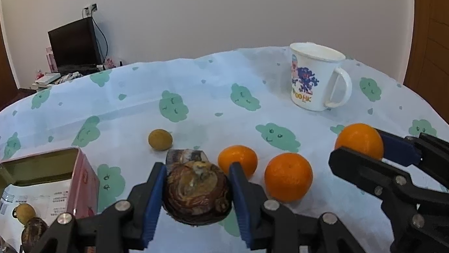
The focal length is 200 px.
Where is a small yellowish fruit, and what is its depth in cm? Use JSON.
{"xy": [160, 139], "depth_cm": 23.3}
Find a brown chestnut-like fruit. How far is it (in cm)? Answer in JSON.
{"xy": [197, 196], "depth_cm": 9.4}
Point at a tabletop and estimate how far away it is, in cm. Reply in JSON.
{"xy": [203, 96], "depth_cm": 33.4}
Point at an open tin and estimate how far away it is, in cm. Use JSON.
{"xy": [40, 165], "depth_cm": 17.7}
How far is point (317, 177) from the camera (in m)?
0.180
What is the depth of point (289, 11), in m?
0.971
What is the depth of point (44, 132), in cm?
27.1
